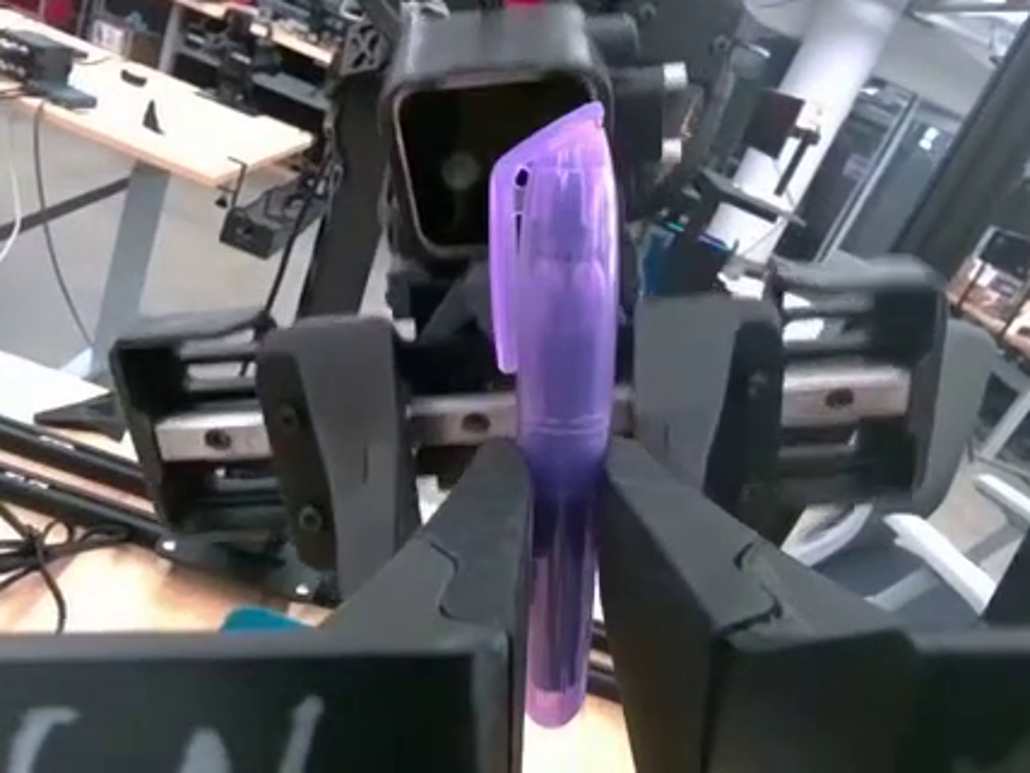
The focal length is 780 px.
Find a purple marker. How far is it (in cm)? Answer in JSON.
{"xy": [549, 184], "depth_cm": 9.0}
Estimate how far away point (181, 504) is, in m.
0.192
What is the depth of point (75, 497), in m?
0.609
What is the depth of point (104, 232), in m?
2.941
